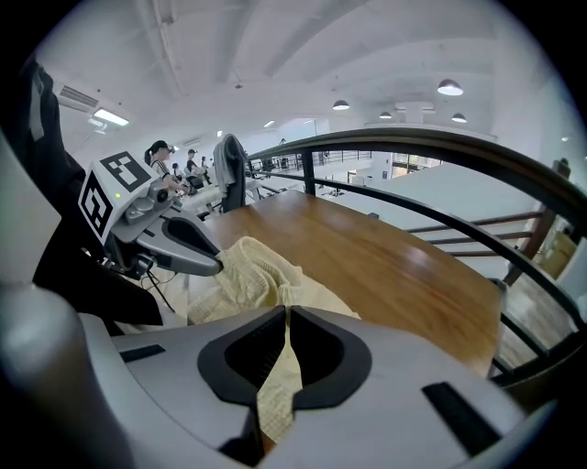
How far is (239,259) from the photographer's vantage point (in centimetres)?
15.1

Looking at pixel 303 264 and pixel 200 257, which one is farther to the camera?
pixel 303 264

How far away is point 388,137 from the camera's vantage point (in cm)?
30.6

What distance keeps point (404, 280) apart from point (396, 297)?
4.7cm

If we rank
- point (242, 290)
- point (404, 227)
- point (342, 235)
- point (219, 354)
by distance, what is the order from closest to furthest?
point (219, 354) < point (242, 290) < point (342, 235) < point (404, 227)

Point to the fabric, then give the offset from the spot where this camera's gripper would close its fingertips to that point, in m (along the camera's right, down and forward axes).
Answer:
[257,274], offset (-0.031, -0.014, 0.035)

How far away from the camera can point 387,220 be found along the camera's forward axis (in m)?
1.90

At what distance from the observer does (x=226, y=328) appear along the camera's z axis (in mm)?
67

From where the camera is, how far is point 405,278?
0.763 feet

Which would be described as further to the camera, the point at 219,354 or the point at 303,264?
the point at 303,264

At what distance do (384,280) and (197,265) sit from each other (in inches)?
12.54

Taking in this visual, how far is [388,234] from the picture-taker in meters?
0.35

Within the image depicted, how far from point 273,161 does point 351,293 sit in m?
5.59

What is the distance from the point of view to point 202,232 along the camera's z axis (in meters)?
0.17

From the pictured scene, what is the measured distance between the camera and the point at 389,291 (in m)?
0.22

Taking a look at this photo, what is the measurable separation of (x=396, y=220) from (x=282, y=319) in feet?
7.49

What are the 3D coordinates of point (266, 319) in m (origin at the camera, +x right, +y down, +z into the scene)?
(-0.018, 0.055, 0.083)

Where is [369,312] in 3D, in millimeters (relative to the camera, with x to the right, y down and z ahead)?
(131, 129, 202)
